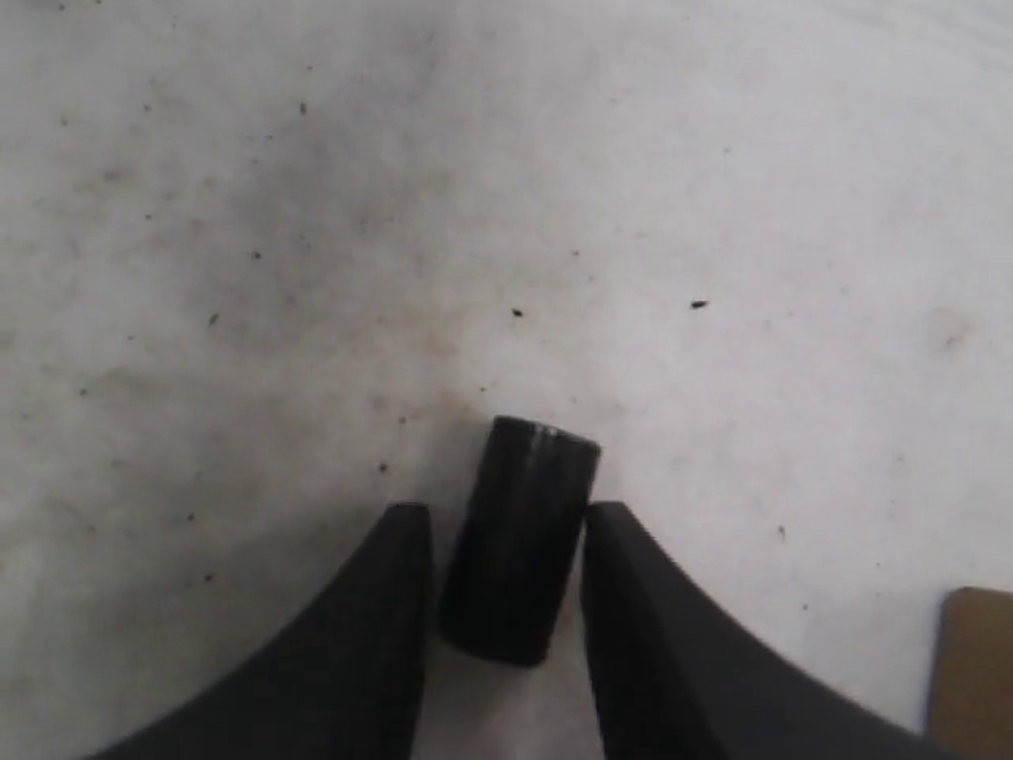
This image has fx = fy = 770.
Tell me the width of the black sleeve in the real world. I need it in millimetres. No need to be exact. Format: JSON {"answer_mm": 17}
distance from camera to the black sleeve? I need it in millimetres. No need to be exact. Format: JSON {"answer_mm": 109}
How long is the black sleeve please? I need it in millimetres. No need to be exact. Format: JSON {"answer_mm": 34}
